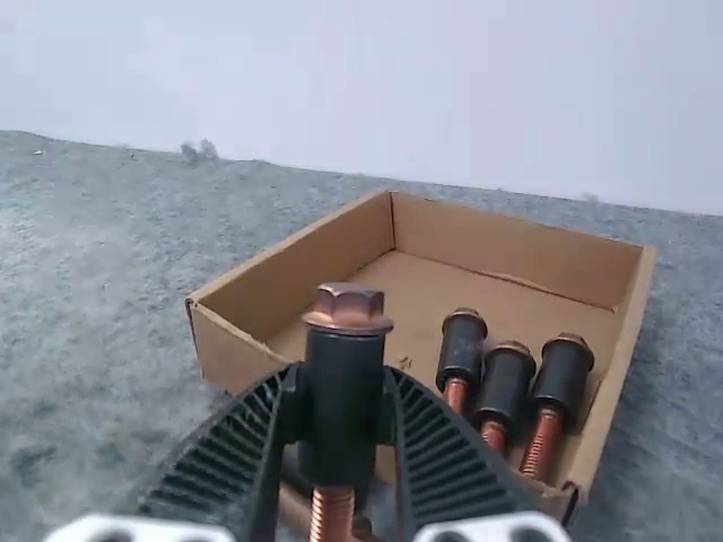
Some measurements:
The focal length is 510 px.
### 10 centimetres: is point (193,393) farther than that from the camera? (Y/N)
Y.

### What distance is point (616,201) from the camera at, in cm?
38.7 centimetres.

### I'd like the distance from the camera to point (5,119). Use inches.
About 23.6 inches.

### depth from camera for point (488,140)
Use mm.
Depth: 402 millimetres.

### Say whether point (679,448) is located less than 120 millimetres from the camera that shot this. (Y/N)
N.

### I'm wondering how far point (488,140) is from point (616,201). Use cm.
About 10.7 centimetres, straight-line.

